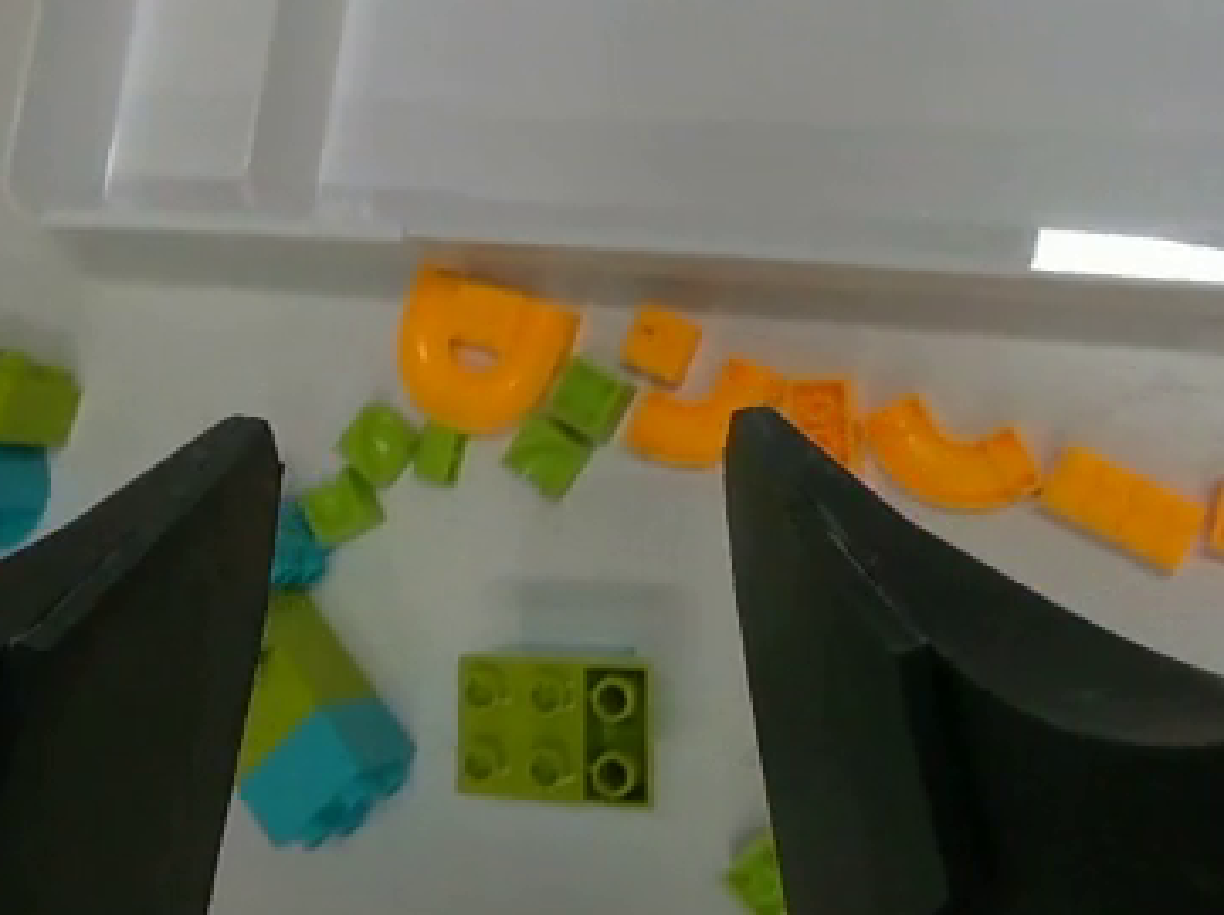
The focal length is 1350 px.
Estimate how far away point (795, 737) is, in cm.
11.1
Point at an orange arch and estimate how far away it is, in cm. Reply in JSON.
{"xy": [479, 347], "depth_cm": 36.6}
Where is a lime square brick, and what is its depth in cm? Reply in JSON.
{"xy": [561, 733], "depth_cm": 30.0}
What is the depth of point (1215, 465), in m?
0.298
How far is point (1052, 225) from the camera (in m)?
0.318
